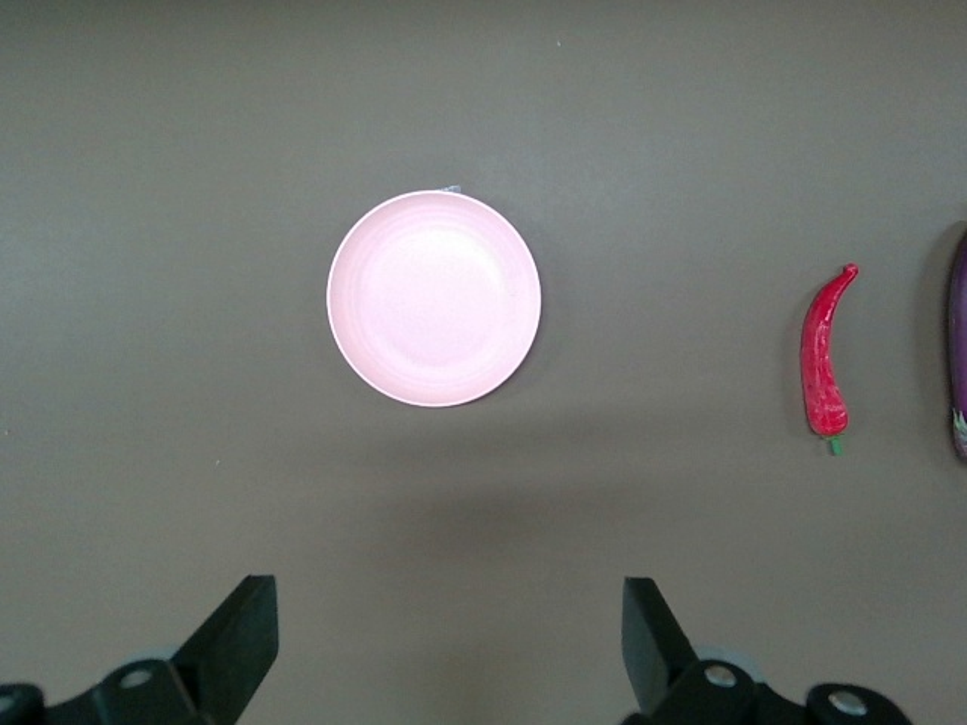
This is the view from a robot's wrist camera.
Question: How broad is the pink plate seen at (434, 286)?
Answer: roughly 19.8 cm

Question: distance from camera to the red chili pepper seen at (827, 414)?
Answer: roughly 53.9 cm

